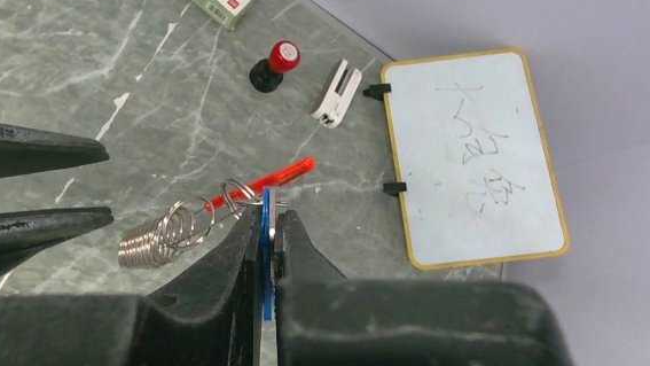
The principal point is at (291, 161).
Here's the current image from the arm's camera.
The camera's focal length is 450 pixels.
What are the camera-frame x, y, z coordinates of the red-and-black knob, in mm? The axes are x right, y forward, z up. -21, 543, 117
